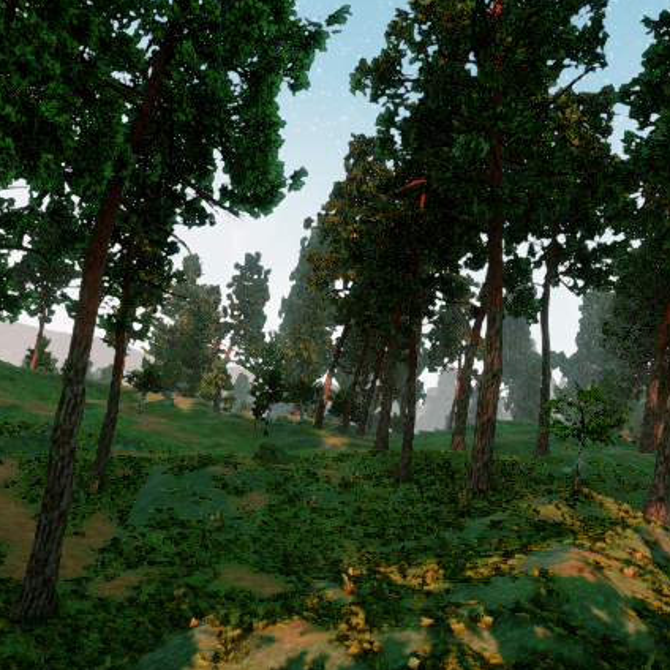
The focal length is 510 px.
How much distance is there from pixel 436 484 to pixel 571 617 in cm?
1812

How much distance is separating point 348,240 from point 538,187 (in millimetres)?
21804

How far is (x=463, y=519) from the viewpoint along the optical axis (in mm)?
22081

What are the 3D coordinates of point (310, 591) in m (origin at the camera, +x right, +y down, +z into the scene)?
(-0.77, 7.87, 14.82)

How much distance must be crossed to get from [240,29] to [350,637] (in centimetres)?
1647

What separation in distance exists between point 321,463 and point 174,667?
22414 mm

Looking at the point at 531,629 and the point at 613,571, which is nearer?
the point at 531,629

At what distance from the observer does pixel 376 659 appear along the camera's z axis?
32.0 ft

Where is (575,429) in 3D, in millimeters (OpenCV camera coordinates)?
(11804, 4715, 24803)

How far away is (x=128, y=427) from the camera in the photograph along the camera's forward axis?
128 feet

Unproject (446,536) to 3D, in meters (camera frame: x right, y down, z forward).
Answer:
(4.33, 7.93, 19.27)

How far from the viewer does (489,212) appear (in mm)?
27468

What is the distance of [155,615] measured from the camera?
44.9 ft

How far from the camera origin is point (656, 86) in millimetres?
27353

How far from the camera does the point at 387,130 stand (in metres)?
36.2

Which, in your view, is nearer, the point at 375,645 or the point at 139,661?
the point at 375,645

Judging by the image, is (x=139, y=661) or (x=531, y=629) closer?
(x=531, y=629)

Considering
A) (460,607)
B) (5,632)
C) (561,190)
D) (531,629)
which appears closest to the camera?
(531,629)

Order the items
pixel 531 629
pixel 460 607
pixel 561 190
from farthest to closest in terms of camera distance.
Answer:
pixel 561 190 > pixel 460 607 > pixel 531 629

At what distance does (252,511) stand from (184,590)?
7628mm

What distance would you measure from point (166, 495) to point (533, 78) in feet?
107

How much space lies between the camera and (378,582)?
14.6 m

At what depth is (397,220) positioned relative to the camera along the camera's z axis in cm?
2991
